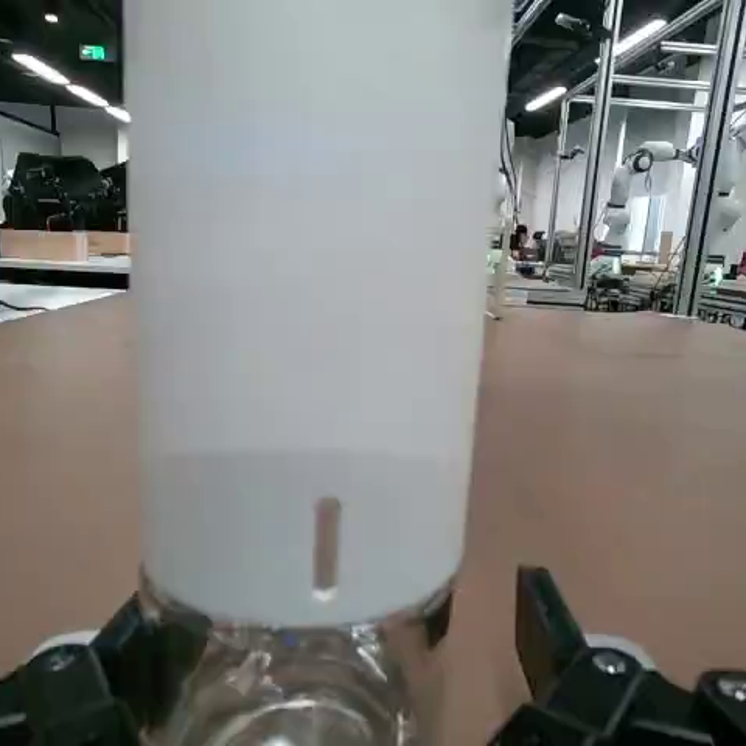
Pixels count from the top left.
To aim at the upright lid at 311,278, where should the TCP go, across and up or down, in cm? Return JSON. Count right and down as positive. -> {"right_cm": -0.2, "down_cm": -7.4}
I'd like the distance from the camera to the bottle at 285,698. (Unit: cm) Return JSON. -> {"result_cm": 10.4}
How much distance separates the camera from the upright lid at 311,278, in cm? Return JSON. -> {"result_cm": 9.0}
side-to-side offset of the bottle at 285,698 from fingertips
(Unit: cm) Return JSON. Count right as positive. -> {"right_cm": -0.9}
